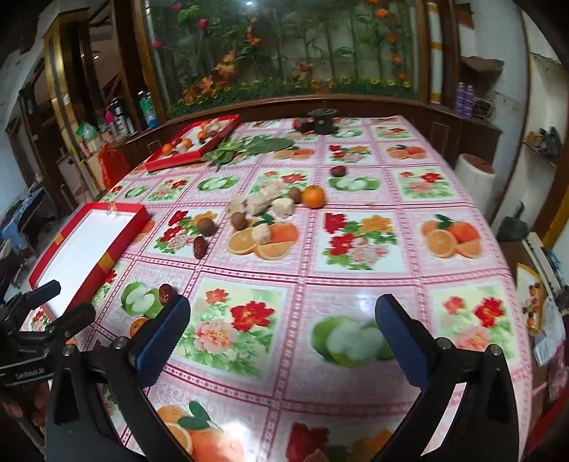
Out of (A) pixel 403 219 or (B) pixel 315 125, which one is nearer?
(A) pixel 403 219

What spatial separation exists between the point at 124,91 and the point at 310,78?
139.3 cm

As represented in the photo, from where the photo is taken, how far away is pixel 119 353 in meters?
0.05

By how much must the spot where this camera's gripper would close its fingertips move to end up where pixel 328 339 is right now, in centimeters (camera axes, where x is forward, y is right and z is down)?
(4.1, 3.9, 5.4)

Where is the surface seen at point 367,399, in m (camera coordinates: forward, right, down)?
(0.124, 0.066, 0.127)

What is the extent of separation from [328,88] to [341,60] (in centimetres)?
22.1

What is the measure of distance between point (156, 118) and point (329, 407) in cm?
176.9

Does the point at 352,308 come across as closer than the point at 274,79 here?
Yes

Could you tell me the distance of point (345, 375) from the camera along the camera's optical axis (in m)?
0.14

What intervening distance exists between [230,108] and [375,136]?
1052 mm

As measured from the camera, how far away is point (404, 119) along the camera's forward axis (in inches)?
20.65

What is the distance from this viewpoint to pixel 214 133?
58.2 cm

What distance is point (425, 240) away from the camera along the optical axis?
221 millimetres

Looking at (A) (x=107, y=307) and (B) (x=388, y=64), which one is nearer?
(A) (x=107, y=307)

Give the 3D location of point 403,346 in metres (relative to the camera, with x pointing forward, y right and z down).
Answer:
(0.072, 0.050, 0.047)

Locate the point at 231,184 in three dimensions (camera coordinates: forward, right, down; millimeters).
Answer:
(377, -89, -89)

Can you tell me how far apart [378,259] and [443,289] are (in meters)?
0.08

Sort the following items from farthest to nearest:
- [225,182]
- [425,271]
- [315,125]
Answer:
[315,125], [225,182], [425,271]

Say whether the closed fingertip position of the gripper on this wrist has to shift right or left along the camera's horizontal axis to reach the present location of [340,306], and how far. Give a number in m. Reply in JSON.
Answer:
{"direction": "right", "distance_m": 0.053}

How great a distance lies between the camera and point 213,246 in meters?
0.27

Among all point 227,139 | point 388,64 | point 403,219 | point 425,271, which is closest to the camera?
point 425,271

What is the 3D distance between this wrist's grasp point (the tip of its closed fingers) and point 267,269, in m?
0.11

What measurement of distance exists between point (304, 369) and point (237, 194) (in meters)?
0.26

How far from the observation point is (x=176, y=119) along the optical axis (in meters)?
1.27

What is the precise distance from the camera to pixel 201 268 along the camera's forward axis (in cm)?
24.6

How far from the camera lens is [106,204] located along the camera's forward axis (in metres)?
0.37

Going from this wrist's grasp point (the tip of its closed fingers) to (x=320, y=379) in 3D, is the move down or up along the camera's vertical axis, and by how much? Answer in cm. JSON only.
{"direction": "down", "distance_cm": 7.9}
